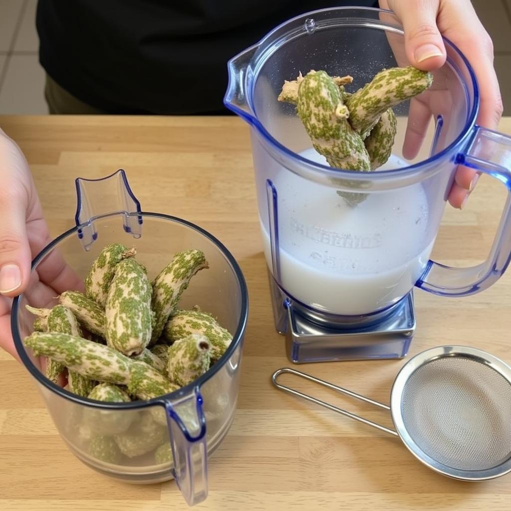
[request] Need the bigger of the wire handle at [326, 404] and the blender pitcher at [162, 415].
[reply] The blender pitcher
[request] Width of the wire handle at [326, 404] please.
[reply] 1.6 cm
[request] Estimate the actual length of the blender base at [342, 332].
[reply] 9.3 cm
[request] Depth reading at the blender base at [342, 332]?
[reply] 67.3 cm
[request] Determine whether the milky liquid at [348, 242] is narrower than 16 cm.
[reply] Yes
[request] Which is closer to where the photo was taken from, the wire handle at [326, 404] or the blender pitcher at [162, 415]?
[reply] The blender pitcher
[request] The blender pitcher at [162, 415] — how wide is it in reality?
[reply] 13.3 cm
